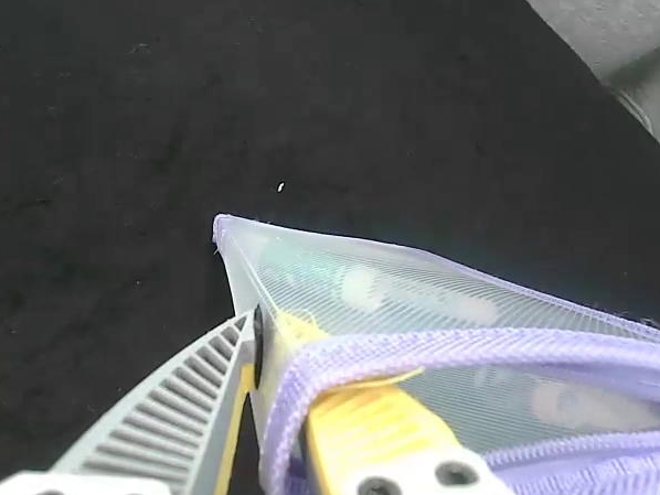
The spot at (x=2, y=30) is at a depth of 28.3 centimeters.
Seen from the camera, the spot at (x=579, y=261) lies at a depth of 34.7 centimeters.
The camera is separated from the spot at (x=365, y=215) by 31.6 centimeters.
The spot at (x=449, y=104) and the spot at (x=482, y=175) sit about 5.5 centimeters from each other.
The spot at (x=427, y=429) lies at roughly 9.0 centimeters from the camera.
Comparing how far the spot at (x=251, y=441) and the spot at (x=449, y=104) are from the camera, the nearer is the spot at (x=251, y=441).
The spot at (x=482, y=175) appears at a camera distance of 34.4 centimeters.
